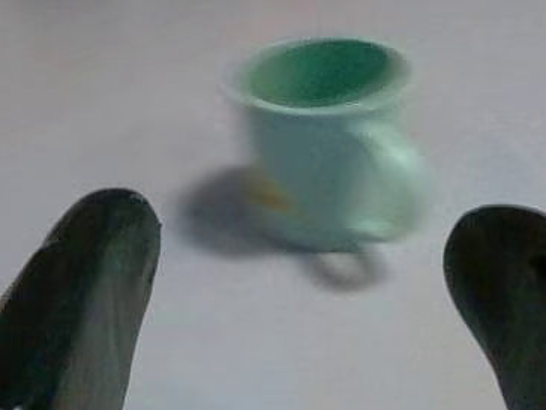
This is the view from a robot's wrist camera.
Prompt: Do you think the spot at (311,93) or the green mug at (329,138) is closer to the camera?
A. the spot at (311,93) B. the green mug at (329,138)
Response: B. the green mug at (329,138)

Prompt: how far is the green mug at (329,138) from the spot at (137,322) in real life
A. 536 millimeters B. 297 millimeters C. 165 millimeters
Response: C. 165 millimeters

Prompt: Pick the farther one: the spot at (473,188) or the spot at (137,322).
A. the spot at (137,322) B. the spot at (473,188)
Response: B. the spot at (473,188)

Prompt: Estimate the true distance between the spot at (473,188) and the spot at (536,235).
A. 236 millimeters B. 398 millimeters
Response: A. 236 millimeters

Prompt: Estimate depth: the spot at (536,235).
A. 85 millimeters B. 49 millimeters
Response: A. 85 millimeters

